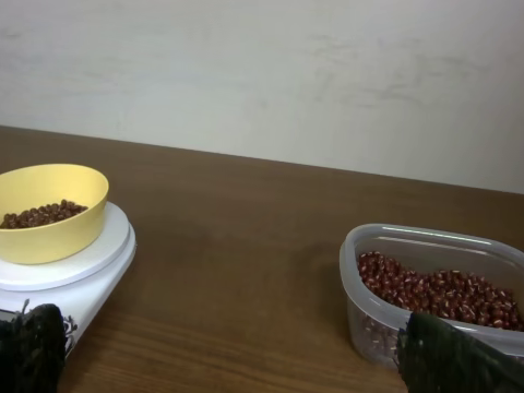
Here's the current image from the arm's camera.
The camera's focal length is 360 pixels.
whats the distance to the bowl at (30, 187) from the gripper fingers
Measure in cm. Roughly is fine. Write numbers in words. thirty-four centimetres
